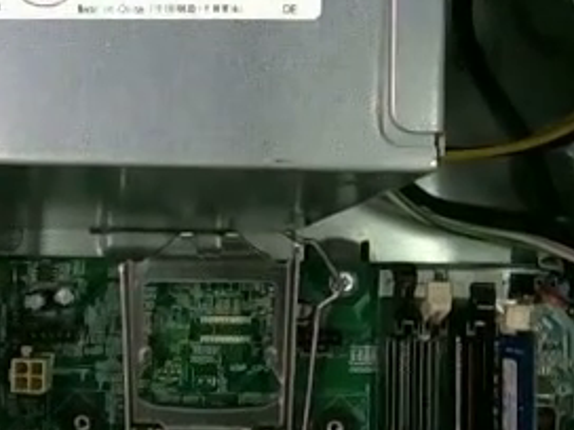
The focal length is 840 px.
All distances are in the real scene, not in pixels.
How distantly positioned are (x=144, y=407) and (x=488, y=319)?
3.99 inches

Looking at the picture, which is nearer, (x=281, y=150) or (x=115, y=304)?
(x=281, y=150)

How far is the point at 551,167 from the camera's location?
10.75 inches

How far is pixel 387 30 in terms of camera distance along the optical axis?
0.366ft

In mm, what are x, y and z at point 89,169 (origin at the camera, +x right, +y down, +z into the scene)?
(-27, -6, 113)

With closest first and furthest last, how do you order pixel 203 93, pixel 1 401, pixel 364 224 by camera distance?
1. pixel 203 93
2. pixel 1 401
3. pixel 364 224

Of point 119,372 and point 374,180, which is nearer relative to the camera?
point 374,180

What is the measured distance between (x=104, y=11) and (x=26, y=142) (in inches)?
0.78

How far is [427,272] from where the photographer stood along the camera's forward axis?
0.244m

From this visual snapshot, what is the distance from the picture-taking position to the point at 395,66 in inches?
4.39

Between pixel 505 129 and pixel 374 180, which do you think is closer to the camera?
pixel 374 180

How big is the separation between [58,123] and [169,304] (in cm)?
14.3

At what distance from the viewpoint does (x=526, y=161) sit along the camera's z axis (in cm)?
27.1

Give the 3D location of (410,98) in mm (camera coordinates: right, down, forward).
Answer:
(16, -15, 111)

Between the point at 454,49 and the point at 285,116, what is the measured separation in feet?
0.573

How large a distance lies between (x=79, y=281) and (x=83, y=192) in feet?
0.344

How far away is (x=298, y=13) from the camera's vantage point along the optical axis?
0.111 meters

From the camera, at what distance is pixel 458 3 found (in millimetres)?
273

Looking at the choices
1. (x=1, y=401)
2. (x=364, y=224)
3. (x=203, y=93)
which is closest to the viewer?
(x=203, y=93)

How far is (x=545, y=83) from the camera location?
0.902 ft

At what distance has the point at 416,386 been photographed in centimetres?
24.7

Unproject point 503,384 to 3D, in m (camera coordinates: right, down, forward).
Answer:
(0.059, 0.047, 0.237)
